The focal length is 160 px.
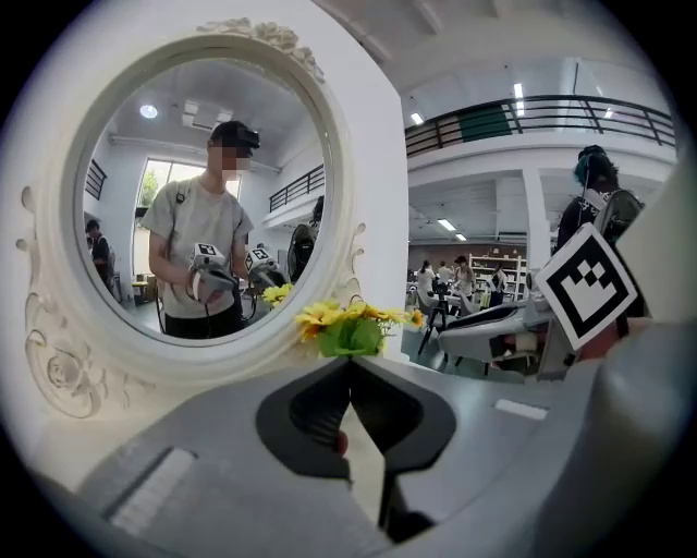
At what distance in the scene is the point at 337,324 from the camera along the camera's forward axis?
22.7 cm

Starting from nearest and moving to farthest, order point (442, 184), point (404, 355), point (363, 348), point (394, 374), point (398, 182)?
point (394, 374)
point (363, 348)
point (404, 355)
point (398, 182)
point (442, 184)

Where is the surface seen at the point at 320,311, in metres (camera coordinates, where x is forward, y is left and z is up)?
(0.255, 0.041, -0.053)

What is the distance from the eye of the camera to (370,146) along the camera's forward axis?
0.40 metres

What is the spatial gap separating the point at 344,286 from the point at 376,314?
130 millimetres

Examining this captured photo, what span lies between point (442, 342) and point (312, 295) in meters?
0.22

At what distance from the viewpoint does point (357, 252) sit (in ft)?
1.22

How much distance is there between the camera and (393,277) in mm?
569

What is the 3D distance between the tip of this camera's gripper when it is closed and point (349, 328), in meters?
0.13

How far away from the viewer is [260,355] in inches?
8.79

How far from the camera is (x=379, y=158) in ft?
1.46

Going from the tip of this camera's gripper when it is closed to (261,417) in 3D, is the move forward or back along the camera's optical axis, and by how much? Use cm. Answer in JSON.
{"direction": "back", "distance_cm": 6.6}

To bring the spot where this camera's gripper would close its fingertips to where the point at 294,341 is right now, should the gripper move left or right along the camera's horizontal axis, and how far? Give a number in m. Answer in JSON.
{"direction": "left", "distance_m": 0.098}

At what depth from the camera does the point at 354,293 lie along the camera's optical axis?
390 millimetres

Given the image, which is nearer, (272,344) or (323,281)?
(272,344)

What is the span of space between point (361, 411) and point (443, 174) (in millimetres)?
2918

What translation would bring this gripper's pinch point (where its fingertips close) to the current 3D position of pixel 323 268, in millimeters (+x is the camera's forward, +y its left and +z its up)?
(204, 52, 70)

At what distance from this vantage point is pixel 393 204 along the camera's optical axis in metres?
0.54

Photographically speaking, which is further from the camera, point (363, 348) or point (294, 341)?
point (294, 341)

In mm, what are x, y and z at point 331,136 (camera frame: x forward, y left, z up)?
(302, 34, 315)

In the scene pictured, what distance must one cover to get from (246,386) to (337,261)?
27.8 cm

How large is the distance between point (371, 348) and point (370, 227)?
31.1 cm

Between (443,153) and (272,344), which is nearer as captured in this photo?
(272,344)

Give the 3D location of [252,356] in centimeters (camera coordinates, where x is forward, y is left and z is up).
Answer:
(21.3, 14.2, -12.0)

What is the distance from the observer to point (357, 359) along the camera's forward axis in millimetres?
98

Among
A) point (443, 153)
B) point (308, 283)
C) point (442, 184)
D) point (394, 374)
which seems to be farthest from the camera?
point (442, 184)

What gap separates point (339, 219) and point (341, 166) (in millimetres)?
123
